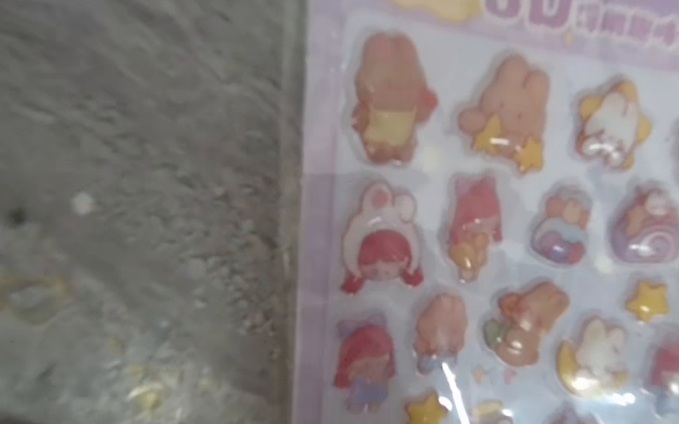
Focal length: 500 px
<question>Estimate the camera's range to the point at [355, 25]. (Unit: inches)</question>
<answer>Approx. 3.5 in</answer>
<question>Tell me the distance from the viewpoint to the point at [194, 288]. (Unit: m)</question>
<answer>Approx. 0.094 m</answer>
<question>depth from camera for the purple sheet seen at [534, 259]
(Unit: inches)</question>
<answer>Approx. 3.7 in</answer>
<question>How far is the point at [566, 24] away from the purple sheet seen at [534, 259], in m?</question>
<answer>Approx. 0.041 m</answer>
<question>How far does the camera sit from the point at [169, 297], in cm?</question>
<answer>Approx. 9.4 cm</answer>
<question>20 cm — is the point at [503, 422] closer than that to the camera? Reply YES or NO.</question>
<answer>YES</answer>
